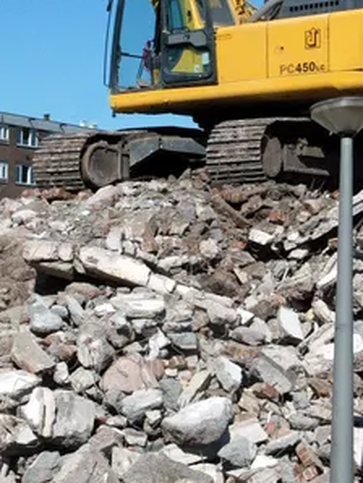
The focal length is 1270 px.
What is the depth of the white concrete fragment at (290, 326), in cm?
1271.1
